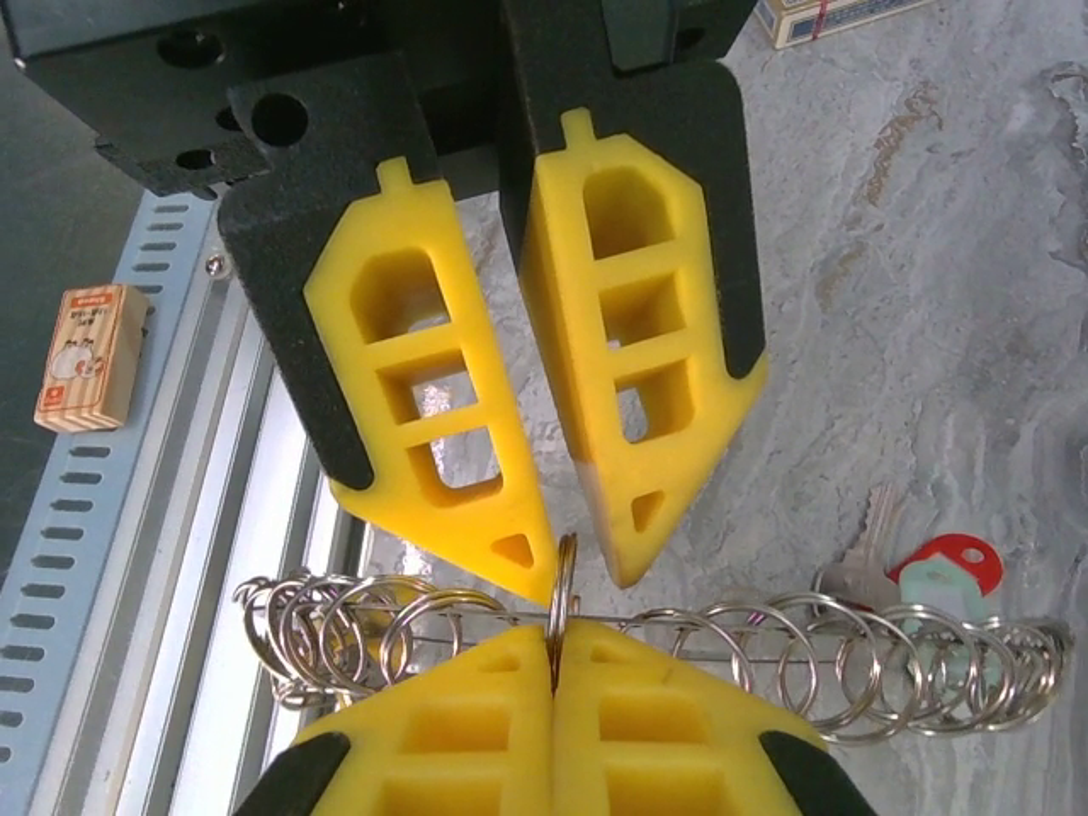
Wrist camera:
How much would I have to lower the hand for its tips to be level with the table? 132 mm.
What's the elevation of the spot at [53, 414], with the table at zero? 17 mm.
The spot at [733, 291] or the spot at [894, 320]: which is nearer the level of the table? The spot at [894, 320].
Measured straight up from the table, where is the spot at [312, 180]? 174 mm.
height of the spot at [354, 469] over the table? 154 mm.
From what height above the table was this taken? 232 mm.
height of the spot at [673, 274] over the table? 158 mm.
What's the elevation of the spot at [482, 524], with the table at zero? 145 mm.
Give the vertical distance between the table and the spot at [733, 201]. 161 mm.
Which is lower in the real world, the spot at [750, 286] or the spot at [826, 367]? The spot at [826, 367].
